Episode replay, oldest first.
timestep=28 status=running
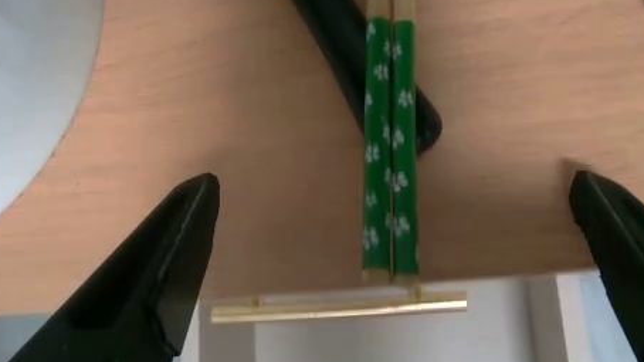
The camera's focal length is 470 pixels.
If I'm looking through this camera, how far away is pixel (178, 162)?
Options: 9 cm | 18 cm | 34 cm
18 cm
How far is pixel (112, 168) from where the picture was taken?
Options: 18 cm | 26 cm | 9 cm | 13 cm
18 cm
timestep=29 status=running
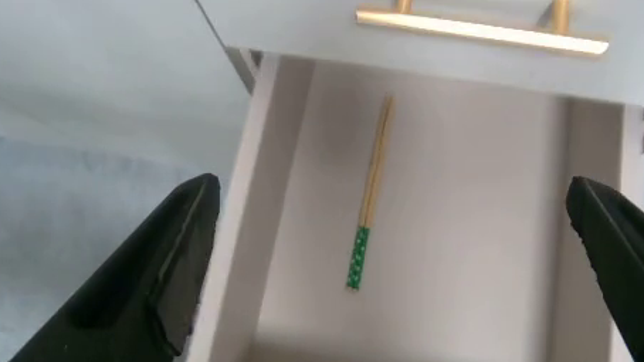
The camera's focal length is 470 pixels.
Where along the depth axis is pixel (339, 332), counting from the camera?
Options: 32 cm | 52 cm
52 cm
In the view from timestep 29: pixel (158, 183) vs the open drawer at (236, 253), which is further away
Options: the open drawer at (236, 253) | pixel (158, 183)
pixel (158, 183)
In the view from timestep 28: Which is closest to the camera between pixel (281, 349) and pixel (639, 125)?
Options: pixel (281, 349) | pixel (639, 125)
pixel (639, 125)
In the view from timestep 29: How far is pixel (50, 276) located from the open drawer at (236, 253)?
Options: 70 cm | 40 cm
70 cm
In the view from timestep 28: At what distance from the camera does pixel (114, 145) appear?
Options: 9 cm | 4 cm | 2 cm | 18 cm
18 cm
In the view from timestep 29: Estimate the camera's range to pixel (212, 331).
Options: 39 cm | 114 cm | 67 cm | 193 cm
39 cm
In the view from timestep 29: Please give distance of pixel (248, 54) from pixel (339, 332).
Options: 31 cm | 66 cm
31 cm
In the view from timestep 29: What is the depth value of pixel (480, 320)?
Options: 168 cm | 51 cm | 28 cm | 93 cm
51 cm
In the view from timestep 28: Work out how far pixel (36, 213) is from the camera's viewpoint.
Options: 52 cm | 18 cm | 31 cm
18 cm
